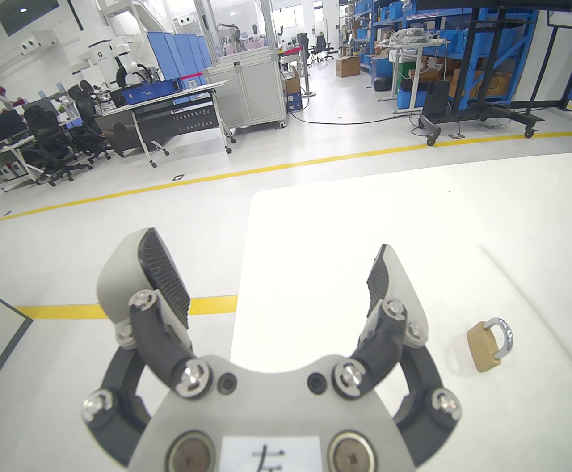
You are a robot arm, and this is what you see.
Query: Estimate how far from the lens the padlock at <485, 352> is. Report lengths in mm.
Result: 201 millimeters.
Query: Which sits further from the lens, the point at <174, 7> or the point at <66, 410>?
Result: The point at <174, 7>.
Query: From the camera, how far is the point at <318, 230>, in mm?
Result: 390 millimeters.
